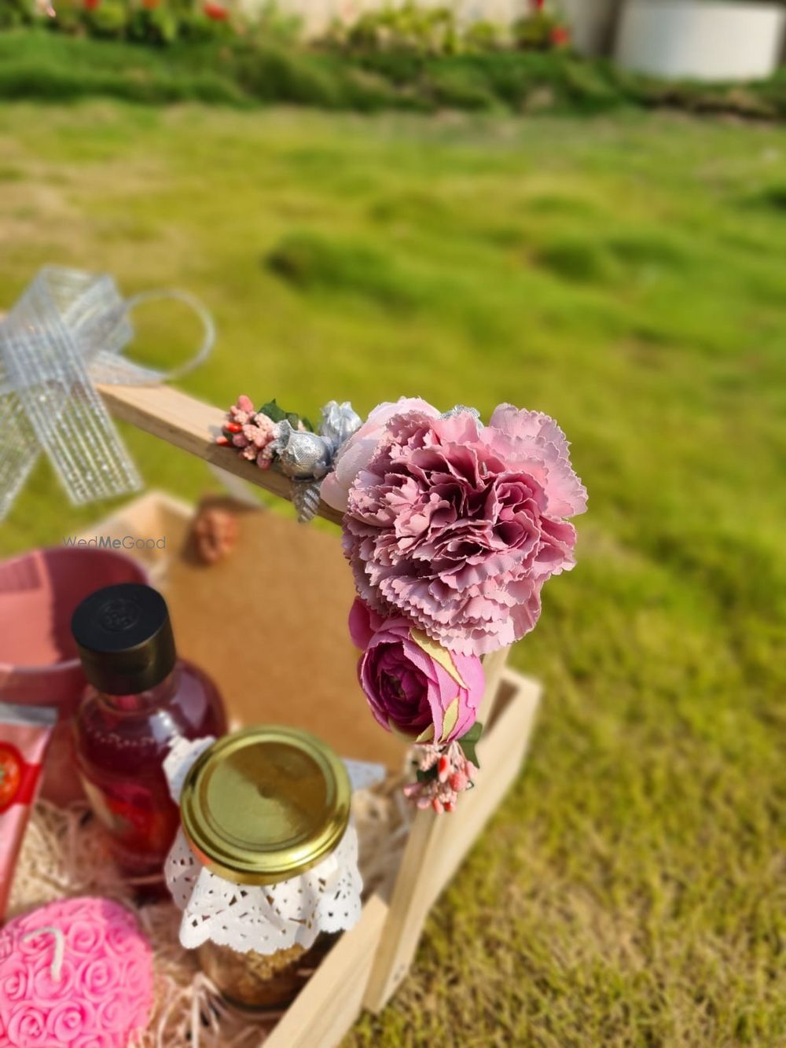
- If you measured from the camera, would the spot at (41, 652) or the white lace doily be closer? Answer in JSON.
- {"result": "white lace doily"}
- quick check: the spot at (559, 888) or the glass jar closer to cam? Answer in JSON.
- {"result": "glass jar"}
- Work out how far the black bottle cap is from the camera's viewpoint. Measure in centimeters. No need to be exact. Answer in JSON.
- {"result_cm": 35}
